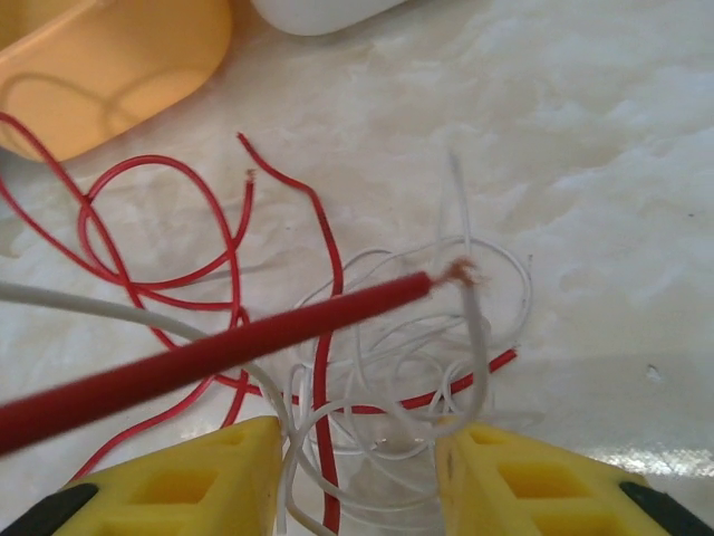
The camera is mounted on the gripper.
how far away is point [163, 230] from the camera in this shot
A. 11 in
B. 8 in
C. 16 in
B. 8 in
Where along the depth axis is point [652, 418], counting from the camera?
A. 5 in
B. 19 in
C. 10 in
A. 5 in
Of point [115, 60] and point [307, 384], which one is farther from the camera?
A. point [307, 384]
B. point [115, 60]
B. point [115, 60]
Given 20 in, is point [249, 289] nearer the camera than that?
A. No
B. Yes
B. Yes
Guess how far point [266, 307] is from the lens.
A. 15 in
B. 7 in
B. 7 in
Tell me the distance from the camera to point [64, 30].
A. 27 in
B. 6 in
C. 13 in
B. 6 in
